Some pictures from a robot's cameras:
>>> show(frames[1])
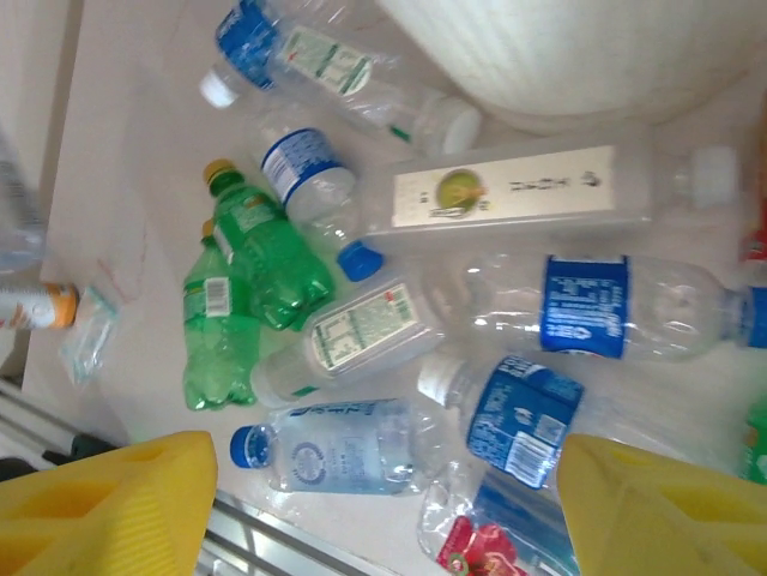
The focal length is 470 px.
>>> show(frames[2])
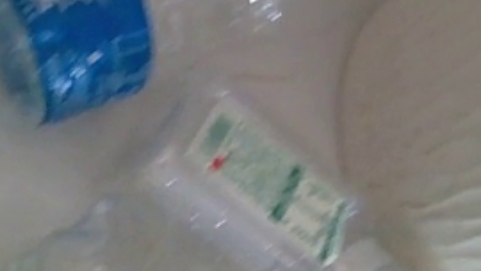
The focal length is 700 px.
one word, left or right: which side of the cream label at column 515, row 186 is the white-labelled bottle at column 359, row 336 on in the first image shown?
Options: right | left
left
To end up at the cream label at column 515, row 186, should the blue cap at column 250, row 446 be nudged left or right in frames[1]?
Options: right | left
right
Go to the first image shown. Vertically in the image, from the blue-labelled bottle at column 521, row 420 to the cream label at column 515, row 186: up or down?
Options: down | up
up
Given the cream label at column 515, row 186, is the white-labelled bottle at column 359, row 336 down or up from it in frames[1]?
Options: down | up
down
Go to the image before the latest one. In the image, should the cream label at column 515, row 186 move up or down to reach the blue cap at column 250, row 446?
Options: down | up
down
